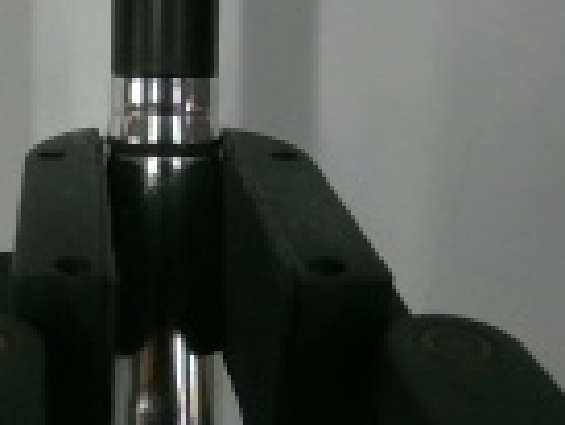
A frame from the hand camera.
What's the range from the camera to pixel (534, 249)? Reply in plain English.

17.8 cm or so.

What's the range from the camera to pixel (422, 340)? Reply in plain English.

Looks like 7.5 cm.

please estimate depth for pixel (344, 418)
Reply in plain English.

Roughly 7.8 cm.

